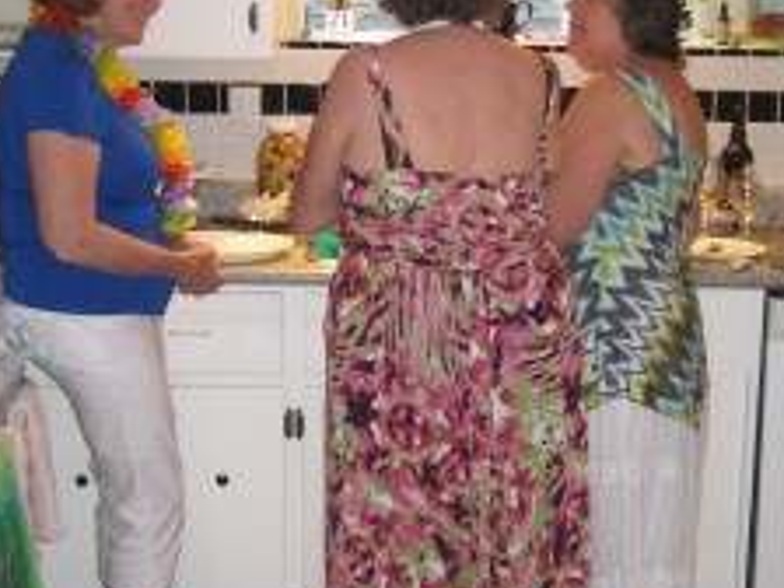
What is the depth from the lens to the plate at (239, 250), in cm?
326.6
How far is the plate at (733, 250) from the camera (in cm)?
340.2
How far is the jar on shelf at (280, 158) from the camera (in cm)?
375.6
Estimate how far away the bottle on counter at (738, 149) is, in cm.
387.6
